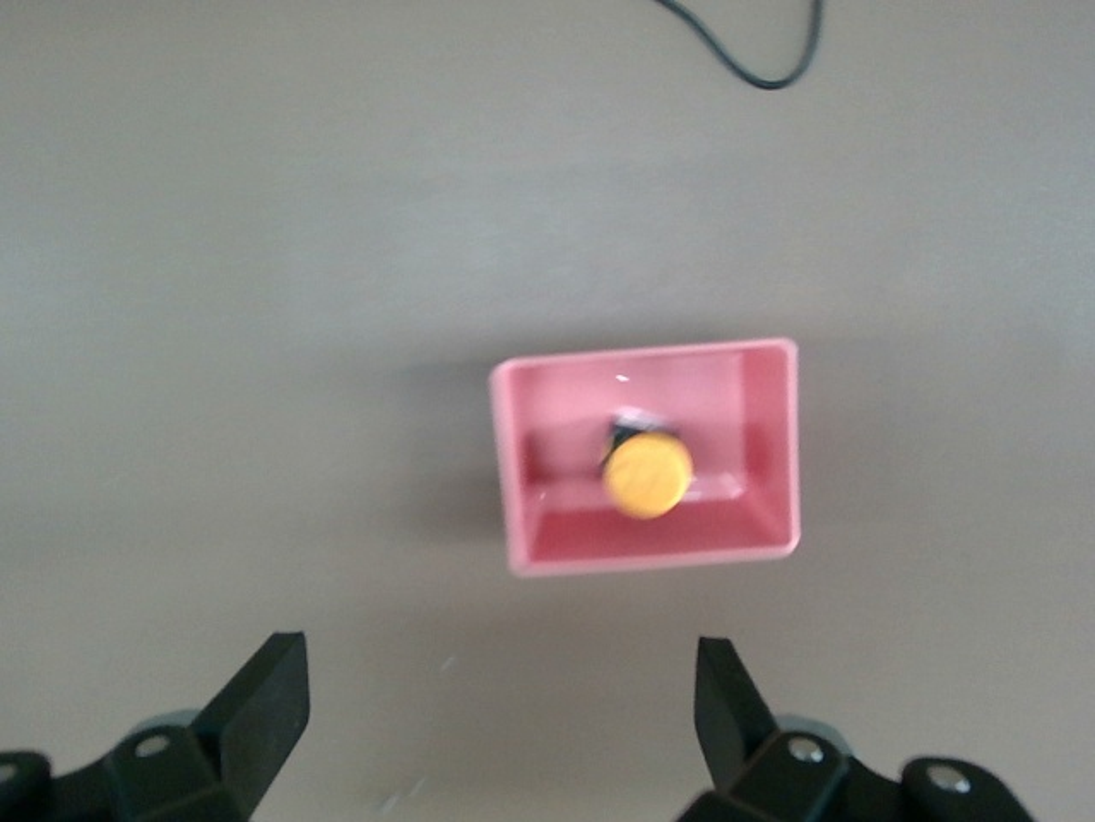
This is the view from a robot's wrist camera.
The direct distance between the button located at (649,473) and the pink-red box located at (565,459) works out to 9.0 centimetres.
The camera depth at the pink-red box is 39.6 centimetres.
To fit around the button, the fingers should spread 4.3 centimetres.
